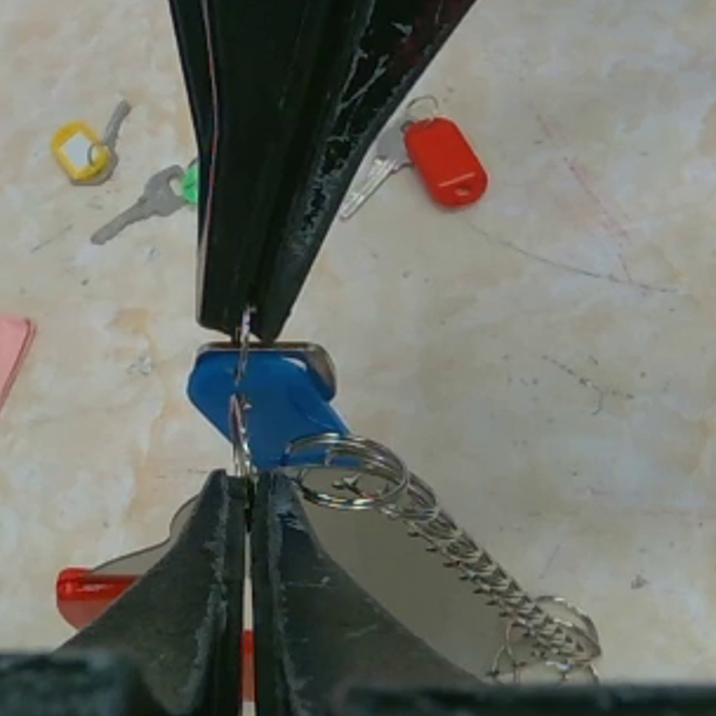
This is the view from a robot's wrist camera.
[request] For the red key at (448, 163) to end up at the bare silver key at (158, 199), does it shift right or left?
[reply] left
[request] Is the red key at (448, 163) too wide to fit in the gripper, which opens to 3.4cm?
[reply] No
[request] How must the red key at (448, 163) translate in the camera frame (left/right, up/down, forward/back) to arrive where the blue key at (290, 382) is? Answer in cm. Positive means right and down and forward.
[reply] [-6.9, 8.4, -19.3]
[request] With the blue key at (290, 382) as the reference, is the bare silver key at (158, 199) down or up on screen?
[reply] up
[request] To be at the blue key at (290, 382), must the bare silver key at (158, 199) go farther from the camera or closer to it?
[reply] closer
